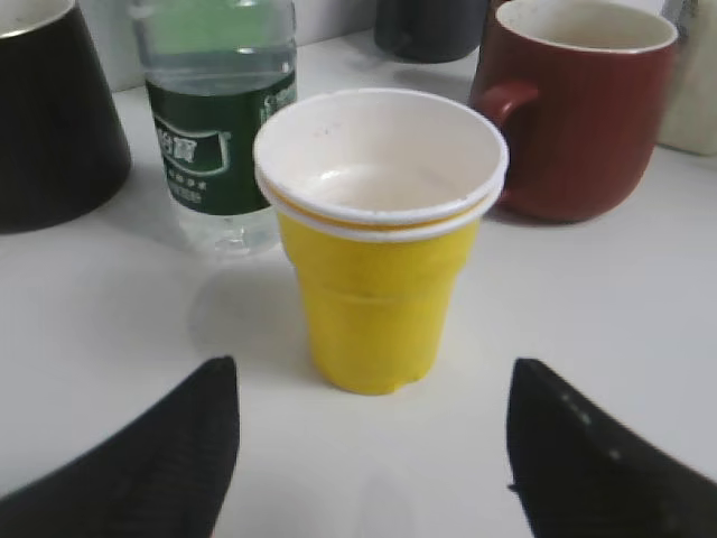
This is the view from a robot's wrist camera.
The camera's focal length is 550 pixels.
Point to the yellow cup, then give the depth in meters. It may not be in the frame, in which case answer 'missing'. column 375, row 235, 0.129 m
Is there a black mug in view? Reply YES or NO. YES
Checking: how far is the spot at column 421, row 319 from my camera right now? Tell me briefly. The depth is 0.161 m.
What depth does the camera see the spot at column 248, row 185 at? Tell me briefly. That's 0.218 m.
